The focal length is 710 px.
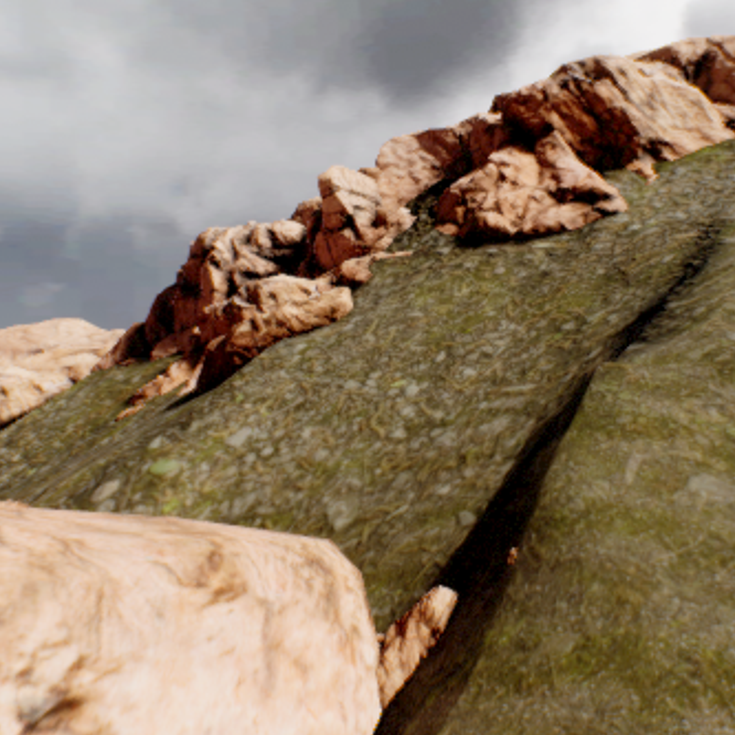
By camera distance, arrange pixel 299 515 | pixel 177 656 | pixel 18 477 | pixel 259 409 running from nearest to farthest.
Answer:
pixel 177 656 < pixel 299 515 < pixel 259 409 < pixel 18 477

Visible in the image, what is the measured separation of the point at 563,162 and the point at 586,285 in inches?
721

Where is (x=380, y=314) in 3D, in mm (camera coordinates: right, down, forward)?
(997, -3622, 45361)

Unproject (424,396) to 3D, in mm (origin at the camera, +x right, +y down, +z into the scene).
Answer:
(2949, 1197, 35142)

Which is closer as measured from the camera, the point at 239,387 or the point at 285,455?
the point at 285,455

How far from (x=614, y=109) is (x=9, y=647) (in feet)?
183

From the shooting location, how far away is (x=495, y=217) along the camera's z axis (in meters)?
50.5

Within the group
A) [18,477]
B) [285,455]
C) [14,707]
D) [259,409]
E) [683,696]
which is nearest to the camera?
[14,707]

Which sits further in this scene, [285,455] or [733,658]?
[285,455]

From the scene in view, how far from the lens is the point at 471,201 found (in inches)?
2128

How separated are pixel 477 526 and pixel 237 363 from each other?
28396 mm

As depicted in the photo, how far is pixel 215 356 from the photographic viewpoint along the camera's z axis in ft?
158

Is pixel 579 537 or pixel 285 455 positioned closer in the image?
pixel 579 537

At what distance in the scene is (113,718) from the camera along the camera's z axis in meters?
11.5

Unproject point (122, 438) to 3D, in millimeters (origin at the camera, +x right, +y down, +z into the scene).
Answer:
(-15009, 3956, 47159)

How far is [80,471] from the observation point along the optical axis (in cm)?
4153

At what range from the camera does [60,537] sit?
43.6 feet

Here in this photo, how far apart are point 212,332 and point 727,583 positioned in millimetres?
48453

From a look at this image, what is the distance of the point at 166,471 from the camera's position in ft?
117

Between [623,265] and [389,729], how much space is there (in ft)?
103

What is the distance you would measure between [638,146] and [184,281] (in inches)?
1750

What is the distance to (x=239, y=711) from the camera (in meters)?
13.2

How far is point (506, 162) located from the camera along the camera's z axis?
181ft
